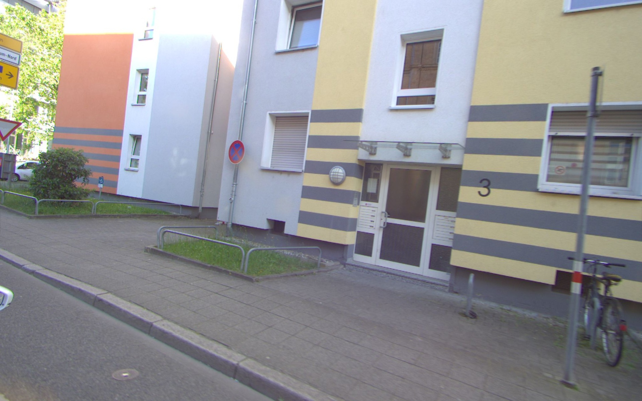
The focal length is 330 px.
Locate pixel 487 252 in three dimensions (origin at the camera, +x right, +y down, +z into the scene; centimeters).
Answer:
(282, 71, 563)

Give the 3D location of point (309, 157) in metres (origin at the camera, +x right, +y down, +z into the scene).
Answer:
(-0.29, -1.13, 7.48)

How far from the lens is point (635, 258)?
4.73 meters

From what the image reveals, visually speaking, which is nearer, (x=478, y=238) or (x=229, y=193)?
(x=478, y=238)

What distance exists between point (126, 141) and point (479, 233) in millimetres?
14949

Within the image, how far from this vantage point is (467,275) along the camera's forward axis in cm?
592

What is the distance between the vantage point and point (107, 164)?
1520 cm

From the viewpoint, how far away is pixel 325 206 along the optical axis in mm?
7235

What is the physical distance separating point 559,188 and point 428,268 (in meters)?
2.58

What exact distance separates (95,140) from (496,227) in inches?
680

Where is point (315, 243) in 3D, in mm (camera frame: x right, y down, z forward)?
(-157, 738, 7496)

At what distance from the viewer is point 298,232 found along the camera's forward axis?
7.56m

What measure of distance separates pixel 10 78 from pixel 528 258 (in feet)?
51.3

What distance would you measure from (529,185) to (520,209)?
38 centimetres

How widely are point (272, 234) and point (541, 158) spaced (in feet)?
18.8

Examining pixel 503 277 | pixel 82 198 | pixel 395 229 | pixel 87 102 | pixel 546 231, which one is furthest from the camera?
pixel 87 102

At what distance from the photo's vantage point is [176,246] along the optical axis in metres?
6.51

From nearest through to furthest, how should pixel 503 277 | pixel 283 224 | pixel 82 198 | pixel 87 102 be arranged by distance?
pixel 503 277 < pixel 283 224 < pixel 82 198 < pixel 87 102

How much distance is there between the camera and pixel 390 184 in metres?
6.99

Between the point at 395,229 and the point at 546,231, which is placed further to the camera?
the point at 395,229

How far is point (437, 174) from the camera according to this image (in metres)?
6.55

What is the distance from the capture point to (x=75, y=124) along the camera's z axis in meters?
16.3

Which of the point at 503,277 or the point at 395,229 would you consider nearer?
the point at 503,277
